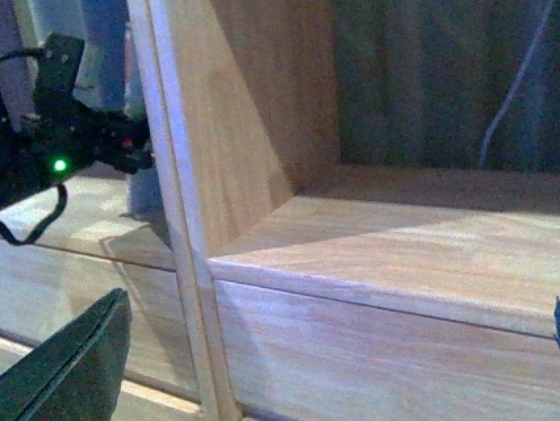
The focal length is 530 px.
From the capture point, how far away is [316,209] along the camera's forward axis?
0.54m

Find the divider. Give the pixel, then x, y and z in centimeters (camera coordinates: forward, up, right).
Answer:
(171, 133), at (42.4, 6.2, -8.7)

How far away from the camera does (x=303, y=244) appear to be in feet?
1.54

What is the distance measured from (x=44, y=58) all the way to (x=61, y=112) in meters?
0.04

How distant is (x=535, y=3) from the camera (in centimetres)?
57.7

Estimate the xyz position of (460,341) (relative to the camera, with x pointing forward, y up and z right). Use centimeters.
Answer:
(36.5, -9.2, 12.7)

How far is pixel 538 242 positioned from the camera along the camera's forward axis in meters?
0.42

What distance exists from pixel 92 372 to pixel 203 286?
39.2 centimetres

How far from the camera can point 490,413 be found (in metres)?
0.37

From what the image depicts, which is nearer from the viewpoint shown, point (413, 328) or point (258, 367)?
point (413, 328)

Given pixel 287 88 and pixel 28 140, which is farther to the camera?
pixel 287 88

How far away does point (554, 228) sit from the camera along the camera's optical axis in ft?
1.47

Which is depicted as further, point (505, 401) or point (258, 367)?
point (258, 367)

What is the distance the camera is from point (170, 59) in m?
0.40

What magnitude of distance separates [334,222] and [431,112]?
0.872ft

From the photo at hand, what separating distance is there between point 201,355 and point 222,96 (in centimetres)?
24.5

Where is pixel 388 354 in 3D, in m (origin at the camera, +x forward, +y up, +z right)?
(0.400, -0.110, 0.083)

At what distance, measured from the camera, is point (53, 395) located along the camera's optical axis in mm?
75
